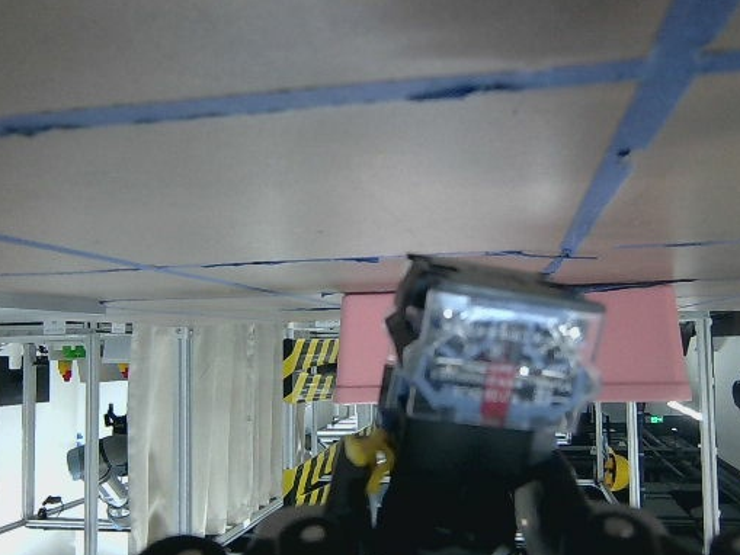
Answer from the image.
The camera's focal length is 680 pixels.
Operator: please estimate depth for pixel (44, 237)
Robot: 290 mm.
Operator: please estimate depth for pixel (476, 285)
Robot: 121 mm.
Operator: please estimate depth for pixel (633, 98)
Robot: 136 mm.
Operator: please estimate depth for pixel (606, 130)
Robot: 157 mm.
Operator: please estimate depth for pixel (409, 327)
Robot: 126 mm.
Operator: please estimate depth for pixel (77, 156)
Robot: 172 mm.
